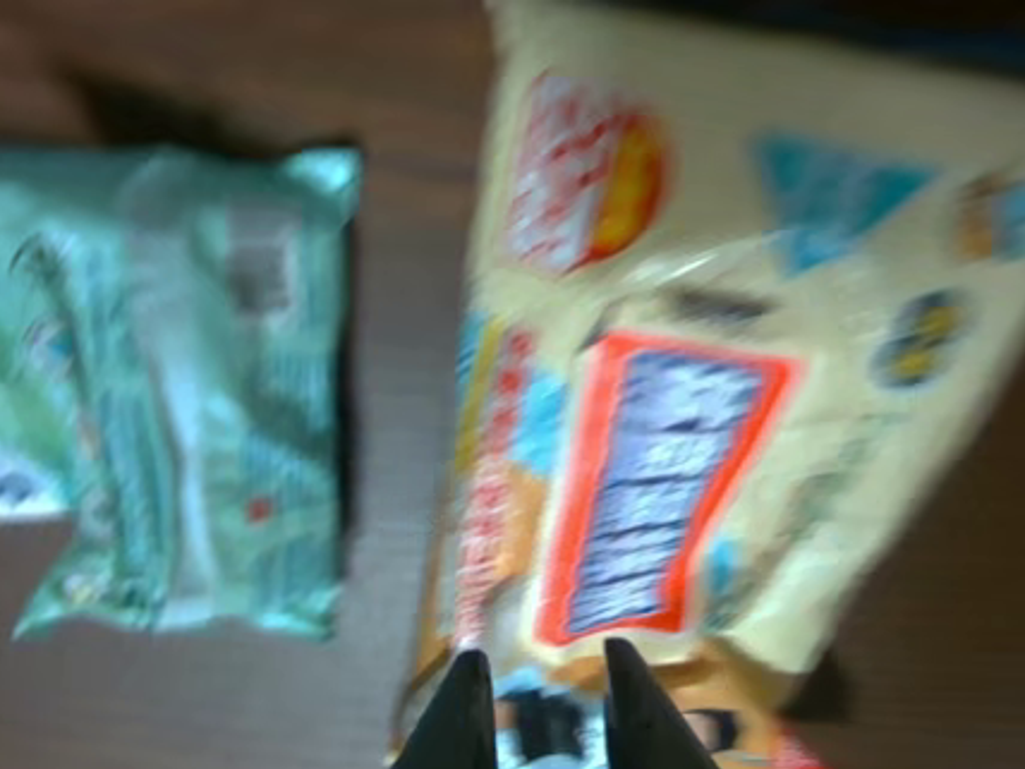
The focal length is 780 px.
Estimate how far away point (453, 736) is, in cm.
7.1
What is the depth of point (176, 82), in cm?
17.9
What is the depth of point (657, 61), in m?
0.146
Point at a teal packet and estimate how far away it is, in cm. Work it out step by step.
Location: (178, 247)
Endpoints: (134, 626), (142, 151)
Span in the image = √((142 − 134)² + (626 − 151)²) = 475 px
Real span ≈ 10.3 cm
Distance = focal length × real span / span in the image = 780 × 10.3 / 475 = 16.9 cm
